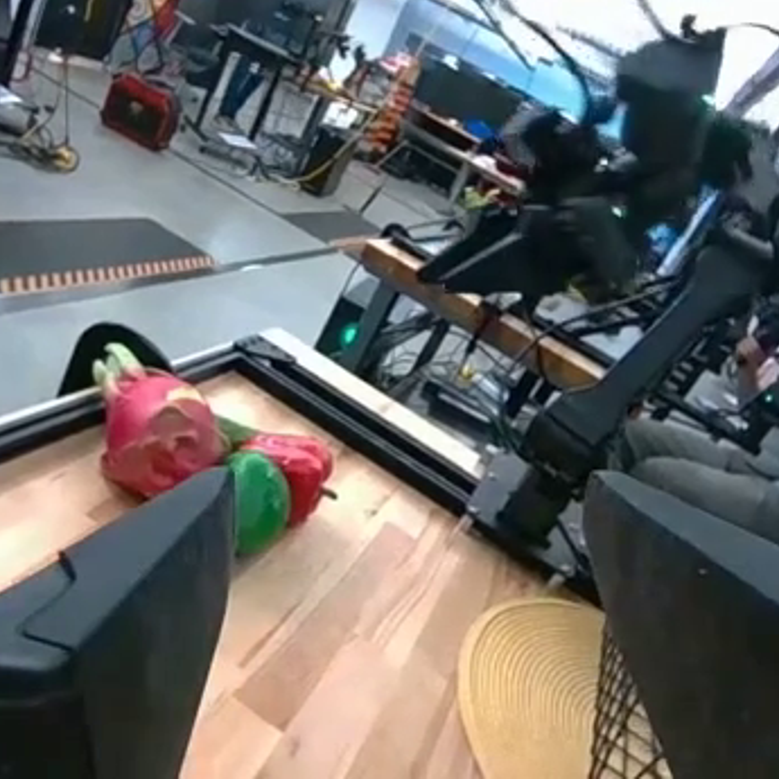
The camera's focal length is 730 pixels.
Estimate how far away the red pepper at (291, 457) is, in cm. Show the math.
Actual size ~ 6.8 cm
Endpoints: (276, 433), (317, 500)
Size in the image = sqrt((317 - 276)**2 + (500 - 433)**2) = 79 px
Distance from the camera = focal length * actual size / size in the image = 730 * 6.8 / 79 = 62.8 cm
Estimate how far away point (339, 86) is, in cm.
535.1
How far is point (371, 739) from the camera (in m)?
0.466
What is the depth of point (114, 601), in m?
0.065
